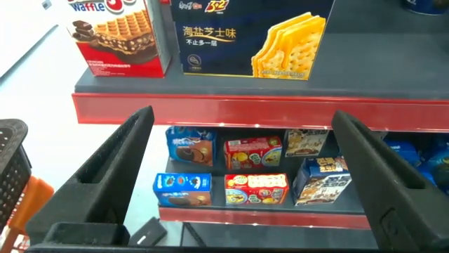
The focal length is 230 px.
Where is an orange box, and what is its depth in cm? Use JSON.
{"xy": [251, 152], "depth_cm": 57.6}
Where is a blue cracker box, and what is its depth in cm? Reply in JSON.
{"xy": [181, 189], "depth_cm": 51.7}
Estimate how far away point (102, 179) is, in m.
0.08
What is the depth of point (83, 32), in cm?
25.6
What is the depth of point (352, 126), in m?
0.11
